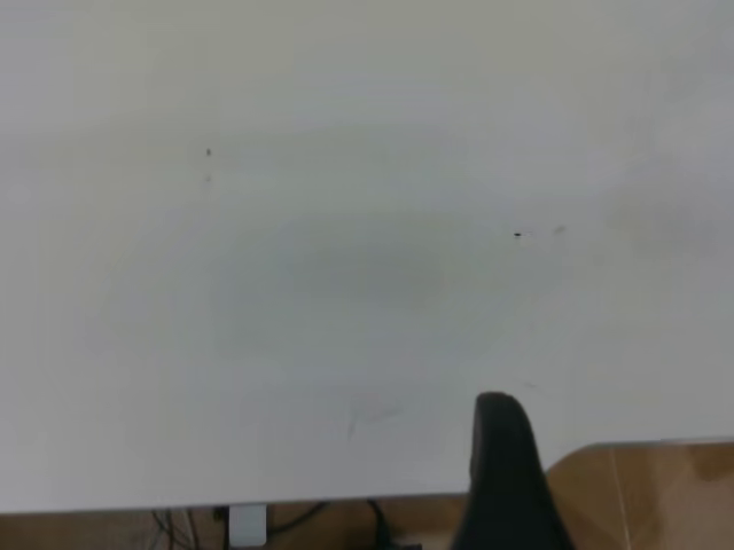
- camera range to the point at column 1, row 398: 41.6 centimeters
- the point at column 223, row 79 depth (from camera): 49.2 centimeters
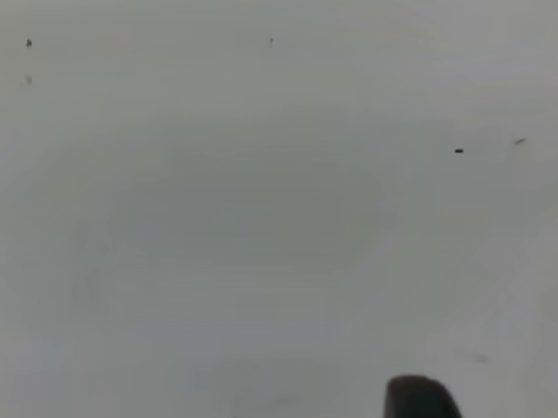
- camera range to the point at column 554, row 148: 45.8 centimeters
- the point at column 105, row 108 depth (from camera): 46.1 centimeters
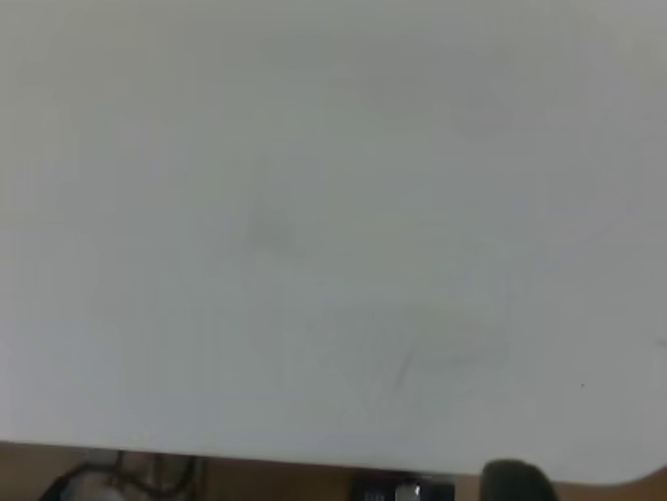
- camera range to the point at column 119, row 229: 44.1 centimeters
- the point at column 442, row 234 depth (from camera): 43.5 centimeters
